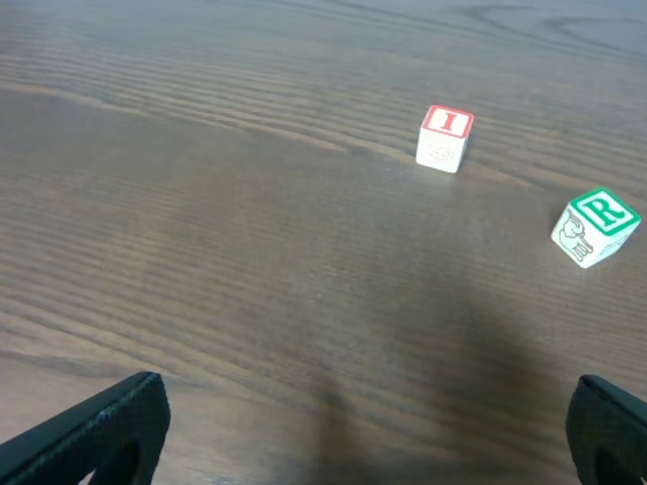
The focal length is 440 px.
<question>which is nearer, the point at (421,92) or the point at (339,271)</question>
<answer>The point at (339,271)</answer>
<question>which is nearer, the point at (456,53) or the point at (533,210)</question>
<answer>The point at (533,210)</answer>
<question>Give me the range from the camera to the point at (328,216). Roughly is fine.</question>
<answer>Roughly 28cm</answer>
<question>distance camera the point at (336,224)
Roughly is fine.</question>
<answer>Roughly 27cm</answer>
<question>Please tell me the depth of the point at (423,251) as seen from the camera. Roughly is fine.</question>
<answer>Roughly 26cm</answer>
